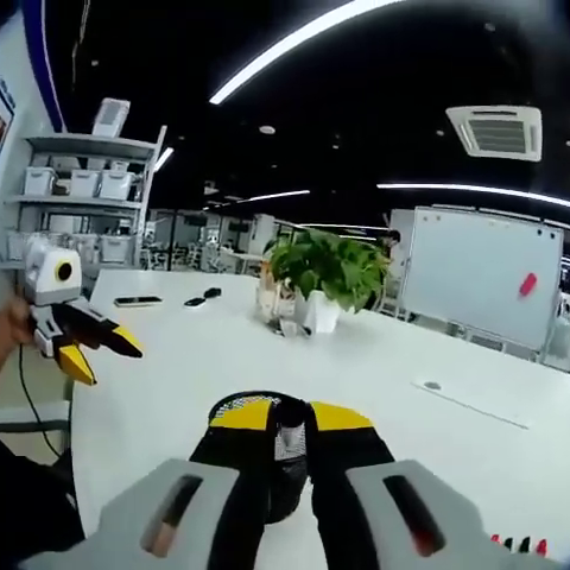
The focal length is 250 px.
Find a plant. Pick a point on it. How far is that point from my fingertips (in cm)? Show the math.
Where the fingertips would meet: at (301, 392), depth ≈ 12.8 cm
Plant: at (342, 267), depth ≈ 64.1 cm
Forward = object depth − fingertip depth = 64.1 − 12.8 = 51.3 cm
Right of the fingertips ≈ 15.0 cm
Down from the fingertips ≈ -11.4 cm
Distance = √(forward² + right² + down²) = √(51.3² + 15.0² + (-11.4)²) = 54.7 cm
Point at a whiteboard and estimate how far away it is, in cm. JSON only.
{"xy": [472, 260], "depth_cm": 100.7}
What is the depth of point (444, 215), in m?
1.119
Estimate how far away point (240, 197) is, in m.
5.574
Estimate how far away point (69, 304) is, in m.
0.234
